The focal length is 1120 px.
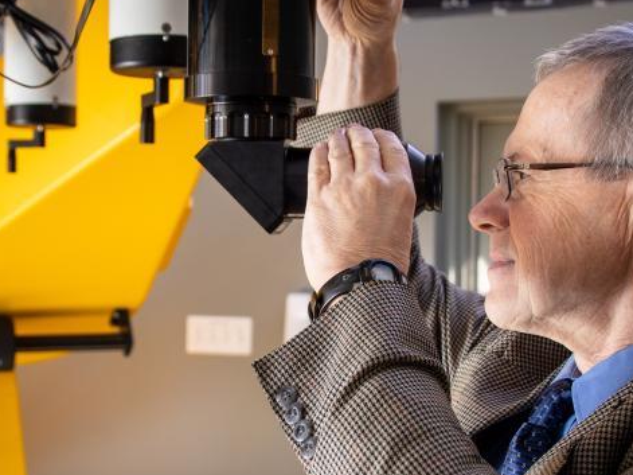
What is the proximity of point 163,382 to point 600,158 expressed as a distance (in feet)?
7.35

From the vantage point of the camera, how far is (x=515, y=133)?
1.03 meters

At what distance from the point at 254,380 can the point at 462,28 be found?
3.44 feet

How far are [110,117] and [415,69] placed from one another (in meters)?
1.64

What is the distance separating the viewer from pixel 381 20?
1.19 metres

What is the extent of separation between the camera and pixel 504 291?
3.28 feet

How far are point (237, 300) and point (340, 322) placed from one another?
2.22m

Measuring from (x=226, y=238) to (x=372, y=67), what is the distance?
185 cm

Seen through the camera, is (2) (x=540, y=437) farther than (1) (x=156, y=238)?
No

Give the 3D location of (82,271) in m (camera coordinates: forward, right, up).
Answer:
(1.52, -0.32, -0.05)

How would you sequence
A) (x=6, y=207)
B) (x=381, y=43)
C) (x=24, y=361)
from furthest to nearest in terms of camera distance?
(x=24, y=361)
(x=6, y=207)
(x=381, y=43)

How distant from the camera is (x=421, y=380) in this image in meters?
0.80

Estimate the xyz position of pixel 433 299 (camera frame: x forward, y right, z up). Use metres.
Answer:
(1.36, 0.14, -0.07)

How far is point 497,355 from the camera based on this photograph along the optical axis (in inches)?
48.7

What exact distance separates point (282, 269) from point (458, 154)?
561 mm

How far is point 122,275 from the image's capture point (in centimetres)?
155

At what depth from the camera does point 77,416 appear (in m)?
3.04

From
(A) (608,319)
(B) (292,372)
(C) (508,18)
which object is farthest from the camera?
(C) (508,18)

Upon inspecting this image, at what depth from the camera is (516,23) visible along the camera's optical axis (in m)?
2.82

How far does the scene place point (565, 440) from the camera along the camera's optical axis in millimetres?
888

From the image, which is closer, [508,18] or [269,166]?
[269,166]

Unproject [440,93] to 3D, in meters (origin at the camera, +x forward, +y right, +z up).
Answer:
(2.91, 0.31, 0.37)
